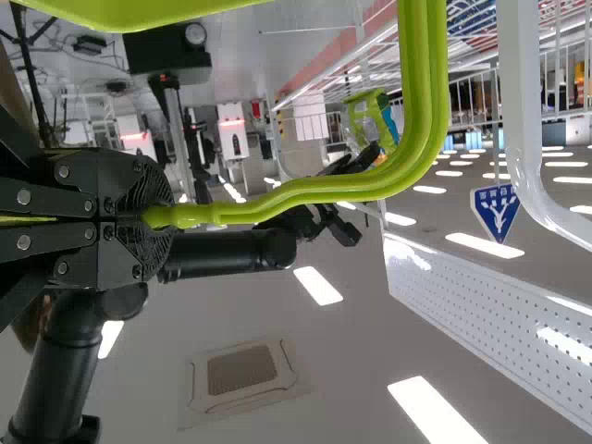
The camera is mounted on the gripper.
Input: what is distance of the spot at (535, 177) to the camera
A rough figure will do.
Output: about 22 cm
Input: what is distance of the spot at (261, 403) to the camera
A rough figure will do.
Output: about 256 cm
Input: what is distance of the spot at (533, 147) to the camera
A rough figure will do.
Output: about 22 cm
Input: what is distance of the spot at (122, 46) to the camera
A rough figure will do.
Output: about 286 cm
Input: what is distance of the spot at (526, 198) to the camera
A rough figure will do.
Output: about 23 cm
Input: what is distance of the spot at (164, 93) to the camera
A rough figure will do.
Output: about 284 cm
